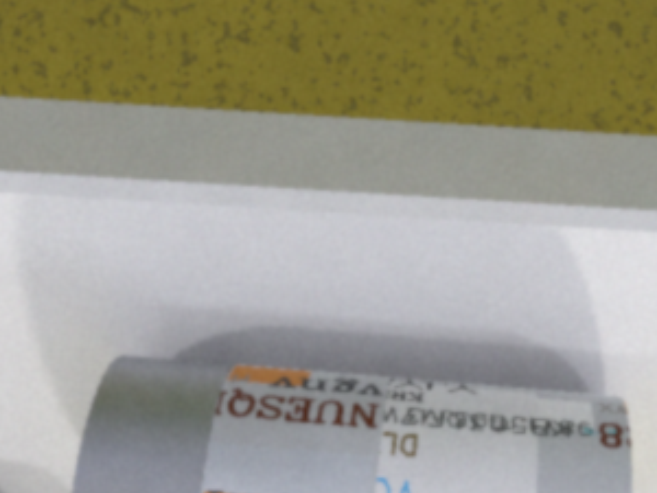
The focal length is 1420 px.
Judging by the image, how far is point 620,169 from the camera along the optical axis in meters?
0.182

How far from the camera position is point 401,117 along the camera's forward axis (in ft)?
2.776

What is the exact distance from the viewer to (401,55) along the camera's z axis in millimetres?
830

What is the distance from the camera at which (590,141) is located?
19.1cm

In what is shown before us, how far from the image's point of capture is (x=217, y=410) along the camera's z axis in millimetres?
162

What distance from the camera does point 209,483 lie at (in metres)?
0.157

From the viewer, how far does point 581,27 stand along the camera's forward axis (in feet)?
2.654

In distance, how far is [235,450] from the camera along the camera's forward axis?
0.159 m

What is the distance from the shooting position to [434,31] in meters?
0.821
